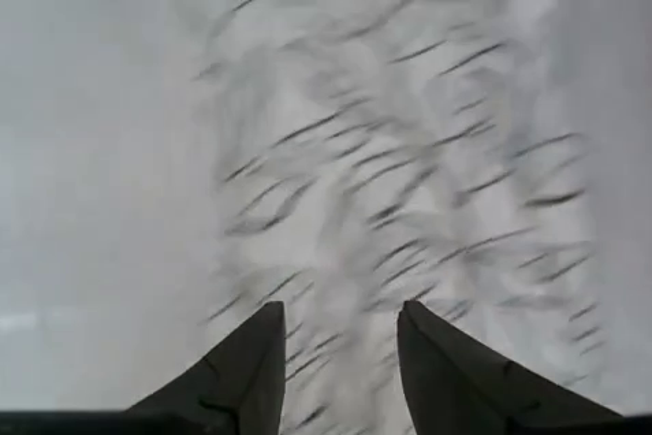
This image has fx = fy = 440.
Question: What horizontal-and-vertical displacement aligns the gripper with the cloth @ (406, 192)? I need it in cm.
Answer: Right 4.1 cm, then up 0.7 cm

